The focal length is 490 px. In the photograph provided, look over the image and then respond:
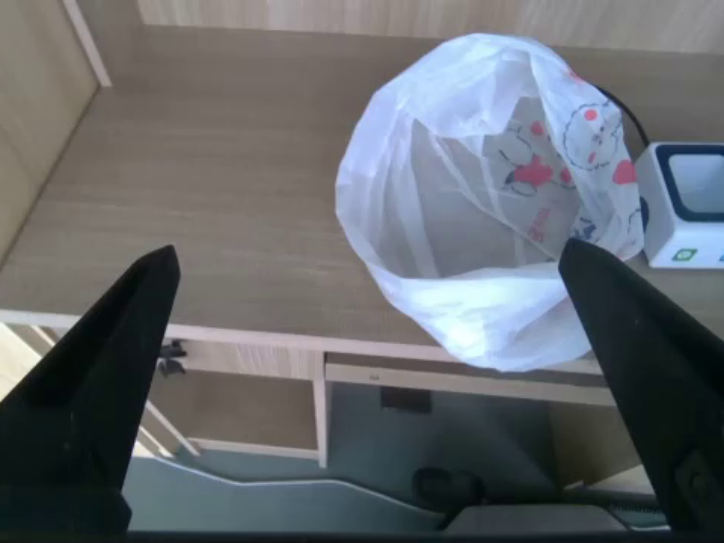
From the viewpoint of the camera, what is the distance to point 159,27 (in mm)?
680

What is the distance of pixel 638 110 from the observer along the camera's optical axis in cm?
64.4

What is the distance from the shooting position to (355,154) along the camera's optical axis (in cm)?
49.3

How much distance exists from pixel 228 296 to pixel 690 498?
404mm

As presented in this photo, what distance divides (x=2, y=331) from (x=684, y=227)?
676 millimetres

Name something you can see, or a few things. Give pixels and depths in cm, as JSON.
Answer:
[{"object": "white barcode scanner", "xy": [706, 204], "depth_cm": 48.2}, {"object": "white plastic shopping bag", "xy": [501, 196], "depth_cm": 54.3}]

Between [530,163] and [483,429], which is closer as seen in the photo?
[530,163]

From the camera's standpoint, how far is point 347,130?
588 mm

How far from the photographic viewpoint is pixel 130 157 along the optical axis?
1.762 ft

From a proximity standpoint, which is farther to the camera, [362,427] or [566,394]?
[362,427]

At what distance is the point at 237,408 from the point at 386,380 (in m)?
0.529

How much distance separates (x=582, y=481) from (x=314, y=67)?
895mm

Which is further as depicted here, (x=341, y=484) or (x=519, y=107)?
(x=341, y=484)

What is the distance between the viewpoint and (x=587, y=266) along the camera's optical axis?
0.385ft

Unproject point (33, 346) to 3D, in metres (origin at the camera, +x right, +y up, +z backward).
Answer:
(-0.368, -0.084, -0.520)

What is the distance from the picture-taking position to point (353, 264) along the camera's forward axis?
1.572 feet

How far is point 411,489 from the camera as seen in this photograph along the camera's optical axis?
104.2cm

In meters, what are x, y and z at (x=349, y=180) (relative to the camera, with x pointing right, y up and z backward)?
(-0.013, 0.088, -0.484)
